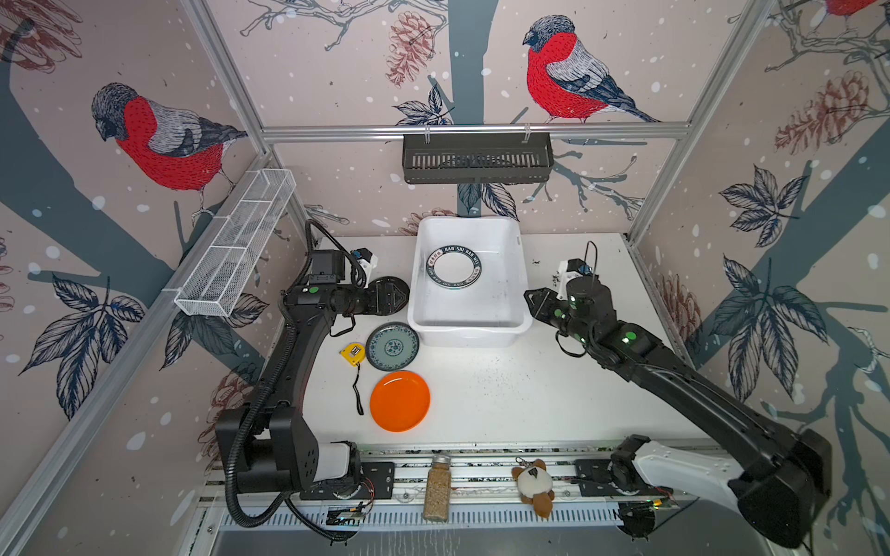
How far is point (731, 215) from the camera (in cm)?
80.4
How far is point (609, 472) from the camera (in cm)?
74.8
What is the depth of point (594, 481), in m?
0.741
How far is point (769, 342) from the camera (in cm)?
71.7
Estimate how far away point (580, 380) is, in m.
0.892
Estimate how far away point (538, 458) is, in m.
0.778
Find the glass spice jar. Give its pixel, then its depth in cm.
(440, 471), 71.9 cm
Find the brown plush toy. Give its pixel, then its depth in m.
(534, 482), 0.717 m
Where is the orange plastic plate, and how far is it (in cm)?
(399, 401), 84.8 cm
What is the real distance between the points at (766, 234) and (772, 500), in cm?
54.3
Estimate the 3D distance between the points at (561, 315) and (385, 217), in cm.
78.4
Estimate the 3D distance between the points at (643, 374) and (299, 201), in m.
1.100
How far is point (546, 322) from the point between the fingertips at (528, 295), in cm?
10.4
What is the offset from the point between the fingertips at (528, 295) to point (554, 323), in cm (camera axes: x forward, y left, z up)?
-9.3, -3.1, -5.0
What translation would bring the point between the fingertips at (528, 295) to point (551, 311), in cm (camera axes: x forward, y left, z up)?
-10.6, -2.2, -2.3
